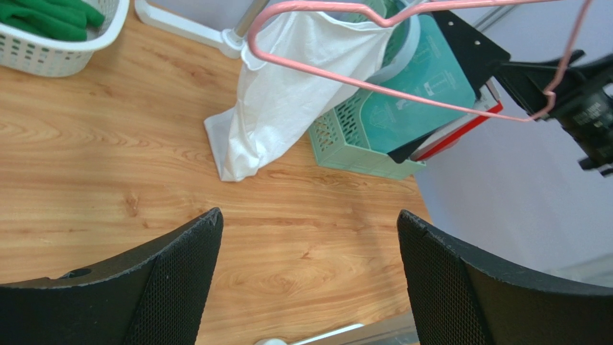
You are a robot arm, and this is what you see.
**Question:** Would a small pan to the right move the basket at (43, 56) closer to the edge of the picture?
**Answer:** yes

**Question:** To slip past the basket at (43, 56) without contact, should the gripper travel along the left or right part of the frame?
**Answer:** right

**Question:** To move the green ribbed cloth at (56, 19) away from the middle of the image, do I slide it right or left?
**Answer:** left

